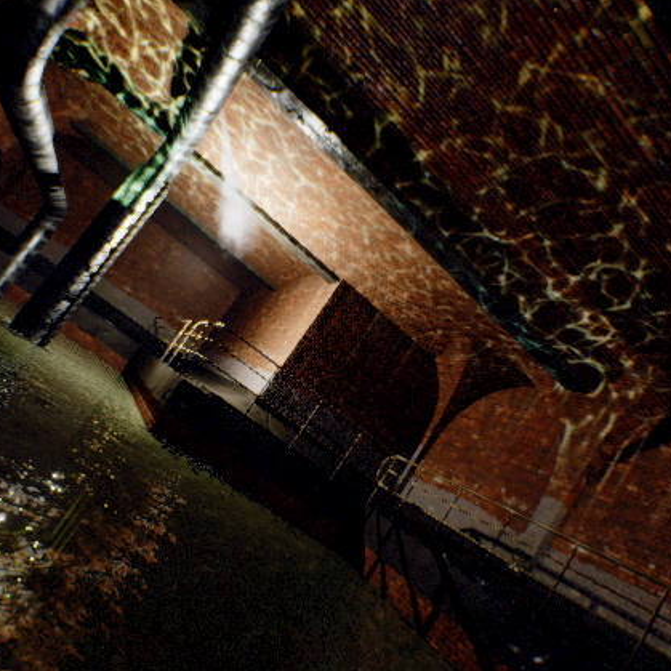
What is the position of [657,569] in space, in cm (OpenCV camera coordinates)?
(527, 387, 875)

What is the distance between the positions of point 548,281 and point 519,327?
1.38 meters

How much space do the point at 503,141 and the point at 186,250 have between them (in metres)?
16.9

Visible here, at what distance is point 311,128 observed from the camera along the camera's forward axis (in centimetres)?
812

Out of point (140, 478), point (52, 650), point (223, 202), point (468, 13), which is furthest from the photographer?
point (223, 202)

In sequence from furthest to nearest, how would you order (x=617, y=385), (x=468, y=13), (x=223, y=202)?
(x=223, y=202) → (x=617, y=385) → (x=468, y=13)

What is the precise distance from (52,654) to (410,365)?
10.5m

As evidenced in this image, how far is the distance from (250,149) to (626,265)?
7414 mm

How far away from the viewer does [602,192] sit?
21.7 ft

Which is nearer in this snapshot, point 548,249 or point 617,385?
point 548,249

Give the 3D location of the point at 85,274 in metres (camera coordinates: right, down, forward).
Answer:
(-5.46, -1.32, 10.83)

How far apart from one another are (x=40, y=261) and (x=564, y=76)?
19017mm

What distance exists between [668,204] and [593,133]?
1192 millimetres

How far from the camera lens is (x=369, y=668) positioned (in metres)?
8.71

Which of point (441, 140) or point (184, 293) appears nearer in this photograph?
point (441, 140)

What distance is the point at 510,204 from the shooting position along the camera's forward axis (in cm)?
771

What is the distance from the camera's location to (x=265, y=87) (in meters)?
7.87

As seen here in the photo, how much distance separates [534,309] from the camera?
31.0ft

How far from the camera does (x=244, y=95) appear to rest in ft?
30.3

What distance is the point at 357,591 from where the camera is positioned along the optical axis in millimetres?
10032

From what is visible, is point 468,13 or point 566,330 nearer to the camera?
point 468,13

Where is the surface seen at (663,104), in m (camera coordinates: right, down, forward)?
(2.98, -2.10, 5.03)

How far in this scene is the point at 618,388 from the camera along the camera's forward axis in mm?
9971
